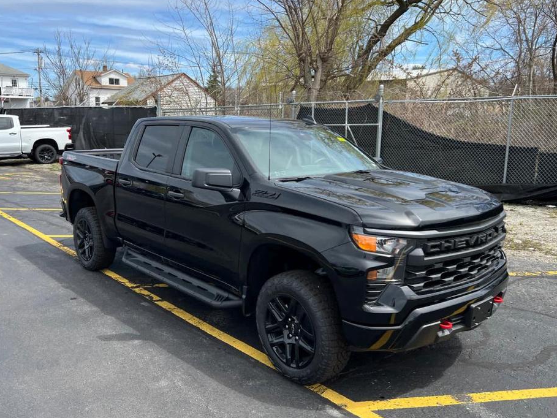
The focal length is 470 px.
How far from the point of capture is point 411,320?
2835 mm

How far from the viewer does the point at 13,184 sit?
13.2 m

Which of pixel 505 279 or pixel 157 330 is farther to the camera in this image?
pixel 157 330

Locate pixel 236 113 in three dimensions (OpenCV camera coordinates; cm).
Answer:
(-146, -332, 1625)

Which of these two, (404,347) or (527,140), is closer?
(404,347)

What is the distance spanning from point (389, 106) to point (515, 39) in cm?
1081

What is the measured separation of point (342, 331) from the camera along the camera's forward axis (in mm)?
3070

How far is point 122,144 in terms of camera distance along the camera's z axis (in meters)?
16.8

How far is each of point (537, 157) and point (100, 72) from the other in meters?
49.2

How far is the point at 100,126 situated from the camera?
1786cm

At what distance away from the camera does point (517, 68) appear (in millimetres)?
19659

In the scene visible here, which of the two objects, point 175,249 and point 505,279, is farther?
point 175,249

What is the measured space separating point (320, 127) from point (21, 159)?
18.7 metres

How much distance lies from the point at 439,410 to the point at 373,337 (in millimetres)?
699

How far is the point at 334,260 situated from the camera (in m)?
2.92

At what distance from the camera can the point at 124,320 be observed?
435cm

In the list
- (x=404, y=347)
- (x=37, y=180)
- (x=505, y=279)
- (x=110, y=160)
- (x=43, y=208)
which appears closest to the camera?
(x=404, y=347)

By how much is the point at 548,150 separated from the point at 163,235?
8951mm

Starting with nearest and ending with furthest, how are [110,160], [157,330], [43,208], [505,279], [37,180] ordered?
[505,279] < [157,330] < [110,160] < [43,208] < [37,180]

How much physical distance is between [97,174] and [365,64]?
12608 millimetres

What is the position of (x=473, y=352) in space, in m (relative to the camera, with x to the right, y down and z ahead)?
(1.58, 1.16, 3.82)

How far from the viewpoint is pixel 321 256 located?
298 centimetres

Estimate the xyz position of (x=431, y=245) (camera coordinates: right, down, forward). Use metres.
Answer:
(0.95, 0.23, 2.93)
